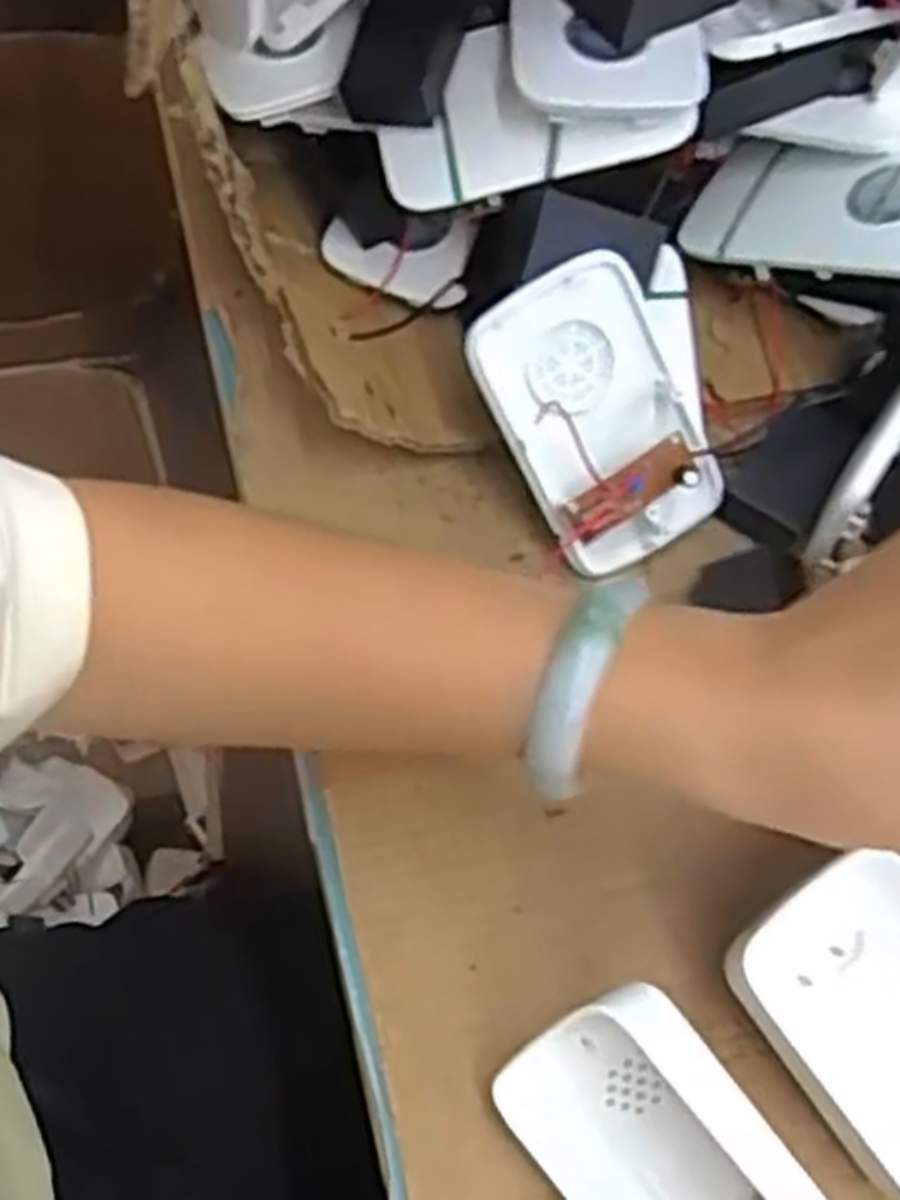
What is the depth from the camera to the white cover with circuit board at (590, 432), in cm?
40.5
